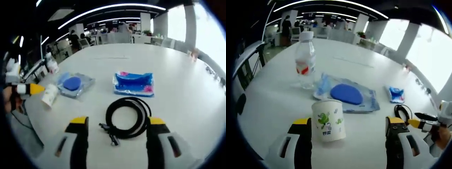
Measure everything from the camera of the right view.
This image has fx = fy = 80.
lens-to-pouch near column 347, row 96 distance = 241mm
depth offset point column 365, row 63 relative to point column 338, row 134 = 397mm
the cup near column 328, row 120 observed depth = 126mm
distance the pouch near column 347, row 96 to the cup near column 328, row 120 = 125mm
depth reading for point column 380, row 102 = 277mm
point-to-point distance point column 381, row 56–point column 290, row 62 = 1015mm
depth of point column 290, row 62 = 309mm
distance point column 308, row 56 to point column 380, row 102 = 297mm
